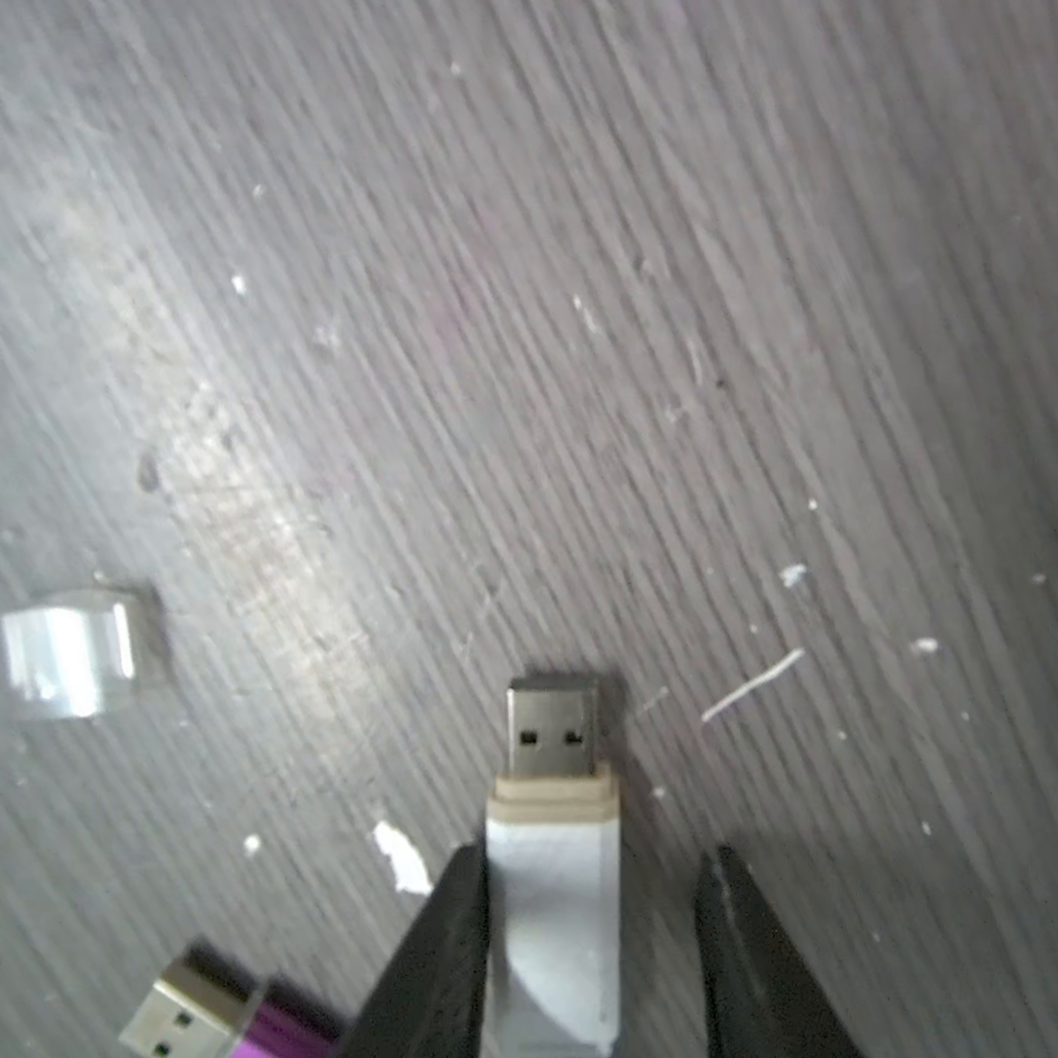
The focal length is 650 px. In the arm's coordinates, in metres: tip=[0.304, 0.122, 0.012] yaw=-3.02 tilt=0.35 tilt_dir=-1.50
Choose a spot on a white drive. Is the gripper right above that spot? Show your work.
White drive: at (555, 916)
Where the gripper would land: (612, 877)
Gap right in the image ≈ -0.008 m
Gap up in the image ≈ 0.000 m
Image right, in the arm's axes = (cos(yaw), sin(yaw)) = (cos(-3.02), sin(-3.02)) = (-0.993, -0.121)
Image up, in the arm's axes = (-sin(yaw), cos(yaw)) = (0.121, -0.993)
Move = gap right × image right + gap up × image up = -0.008 × (-0.993, -0.121) + 0.000 × (0.121, -0.993) = (0.008, 0.001) m
Goal = tip + move = (0.304, 0.122) + (0.008, 0.001) = (0.312, 0.123) m
Distance to move = √(0.008² + 0.001²) = 0.008 m
Lined up (within 0.02 m)? 0.008 < 0.02, so yes
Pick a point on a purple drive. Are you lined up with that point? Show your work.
Purple drive: at (273, 1036)
Where the gripper would land: (612, 877)
Gap right in the image ≈ -0.050 m
Gap up in the image ≈ -0.023 m
Image right, in the arm's axes = (cos(yaw), sin(yaw)) = (cos(-3.02), sin(-3.02)) = (-0.993, -0.121)
Image up, in the arm's axes = (-sin(yaw), cos(yaw)) = (0.121, -0.993)
Move = gap right × image right + gap up × image up = -0.050 × (-0.993, -0.121) + (-0.023) × (0.121, -0.993) = (0.047, 0.029) m
Goal = tip + move = (0.304, 0.122) + (0.047, 0.029) = (0.351, 0.151) m
Distance to move = √(0.047² + 0.029²) = 0.055 m
Lined up (within 0.02 m)? 0.055 ≥ 0.02, so no
